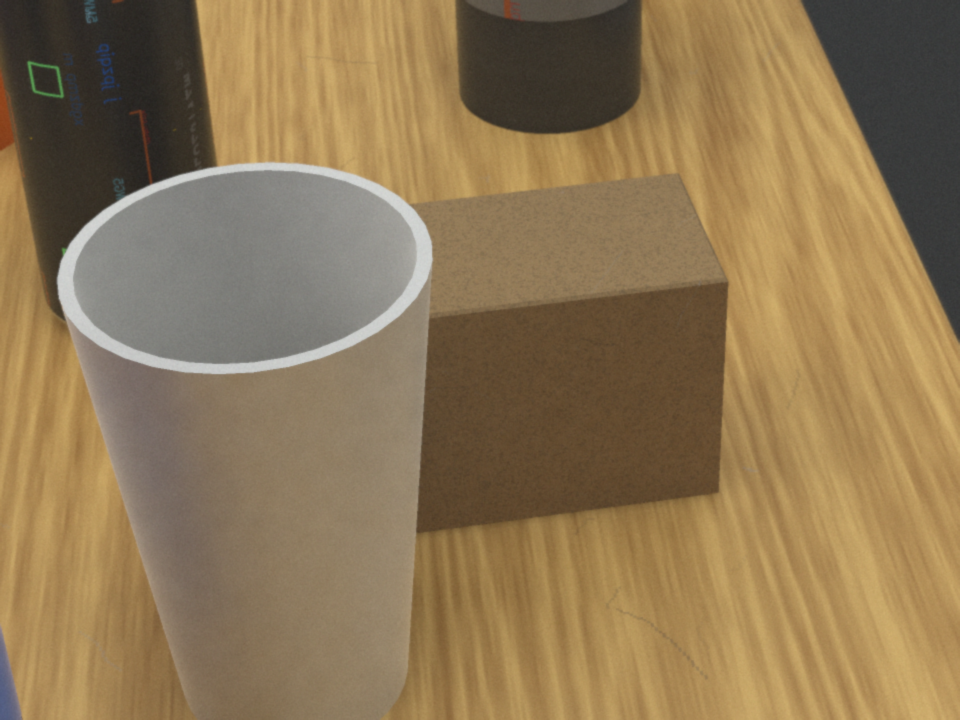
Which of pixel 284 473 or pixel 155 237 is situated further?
pixel 155 237

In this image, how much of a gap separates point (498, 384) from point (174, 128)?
0.122 m

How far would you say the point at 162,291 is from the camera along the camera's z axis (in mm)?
439

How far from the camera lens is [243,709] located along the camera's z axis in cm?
44.6

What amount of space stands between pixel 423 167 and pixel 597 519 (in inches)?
6.85

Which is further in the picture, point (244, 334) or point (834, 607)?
point (834, 607)

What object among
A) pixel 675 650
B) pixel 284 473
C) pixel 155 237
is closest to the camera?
pixel 284 473

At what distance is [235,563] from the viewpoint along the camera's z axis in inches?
16.28

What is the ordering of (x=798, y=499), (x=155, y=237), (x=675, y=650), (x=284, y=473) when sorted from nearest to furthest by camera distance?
(x=284, y=473) < (x=155, y=237) < (x=675, y=650) < (x=798, y=499)

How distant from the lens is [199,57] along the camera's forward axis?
549 mm

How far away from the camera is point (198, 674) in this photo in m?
0.446

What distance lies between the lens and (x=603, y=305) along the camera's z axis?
478mm

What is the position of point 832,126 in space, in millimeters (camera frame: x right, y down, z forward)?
(112, -74, 660)

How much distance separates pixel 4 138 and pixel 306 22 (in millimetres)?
121

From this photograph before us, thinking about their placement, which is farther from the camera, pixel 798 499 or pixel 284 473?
pixel 798 499

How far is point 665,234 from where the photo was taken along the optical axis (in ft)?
1.625

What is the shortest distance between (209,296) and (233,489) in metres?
0.062

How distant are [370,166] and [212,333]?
8.16 inches

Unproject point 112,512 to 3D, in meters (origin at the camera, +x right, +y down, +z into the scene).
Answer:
(-0.092, 0.038, 0.521)

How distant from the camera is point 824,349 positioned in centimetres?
56.6

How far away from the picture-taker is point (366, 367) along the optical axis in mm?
390

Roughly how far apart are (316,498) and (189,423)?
0.031 metres

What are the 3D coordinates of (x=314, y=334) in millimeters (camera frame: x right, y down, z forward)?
(-36, -6, 453)
